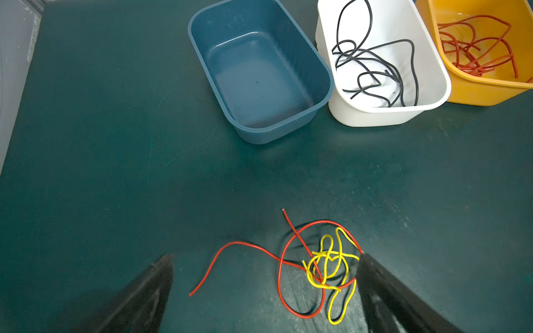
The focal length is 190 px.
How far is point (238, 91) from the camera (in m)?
0.334
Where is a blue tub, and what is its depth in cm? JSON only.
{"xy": [269, 75], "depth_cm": 34.5}
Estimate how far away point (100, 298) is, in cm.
23.9
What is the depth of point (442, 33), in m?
0.373
